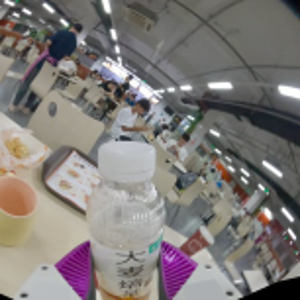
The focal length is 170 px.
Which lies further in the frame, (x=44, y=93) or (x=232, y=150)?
(x=232, y=150)

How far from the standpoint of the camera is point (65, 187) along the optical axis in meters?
0.426

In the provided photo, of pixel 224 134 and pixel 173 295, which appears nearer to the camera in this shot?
pixel 173 295

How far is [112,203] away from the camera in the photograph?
0.092 metres

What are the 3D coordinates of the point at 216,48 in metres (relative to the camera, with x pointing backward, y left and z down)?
(-3.537, -1.790, -2.669)

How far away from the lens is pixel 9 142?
33.1cm

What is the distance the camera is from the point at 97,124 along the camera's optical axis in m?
0.799

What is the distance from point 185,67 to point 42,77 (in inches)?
206.89

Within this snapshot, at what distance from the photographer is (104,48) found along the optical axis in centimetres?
687.6

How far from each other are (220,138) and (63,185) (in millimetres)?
8443

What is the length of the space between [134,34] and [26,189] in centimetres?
676.8

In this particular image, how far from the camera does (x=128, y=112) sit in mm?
2614

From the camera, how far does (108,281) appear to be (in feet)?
0.320

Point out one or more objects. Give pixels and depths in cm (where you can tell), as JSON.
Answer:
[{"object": "clear plastic bottle", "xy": [126, 222]}, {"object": "light green cup", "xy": [12, 203], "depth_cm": 23.0}, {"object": "person", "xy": [63, 42]}]

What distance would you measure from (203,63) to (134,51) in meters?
3.360

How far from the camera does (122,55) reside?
7315 millimetres

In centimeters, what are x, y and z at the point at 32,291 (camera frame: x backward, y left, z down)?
(-4.7, 5.8, 7.0)

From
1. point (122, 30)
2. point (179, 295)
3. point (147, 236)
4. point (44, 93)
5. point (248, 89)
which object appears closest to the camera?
point (179, 295)
